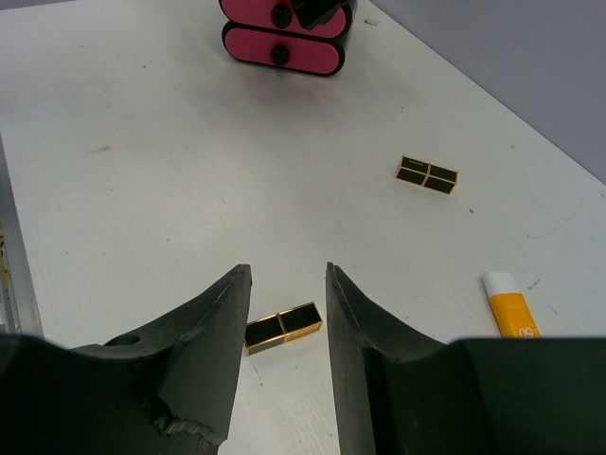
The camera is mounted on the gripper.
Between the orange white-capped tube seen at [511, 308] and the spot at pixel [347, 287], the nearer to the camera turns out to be the spot at pixel [347, 287].
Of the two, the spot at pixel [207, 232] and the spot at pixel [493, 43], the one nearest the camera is the spot at pixel [207, 232].
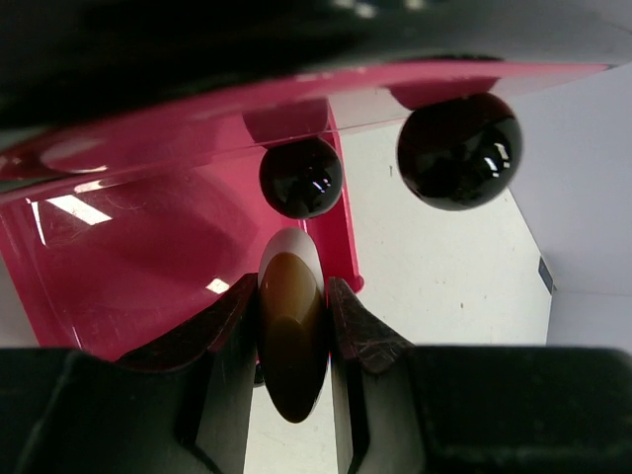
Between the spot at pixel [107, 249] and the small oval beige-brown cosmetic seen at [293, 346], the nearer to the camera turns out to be the small oval beige-brown cosmetic seen at [293, 346].
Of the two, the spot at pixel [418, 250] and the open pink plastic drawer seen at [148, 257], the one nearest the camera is the open pink plastic drawer seen at [148, 257].
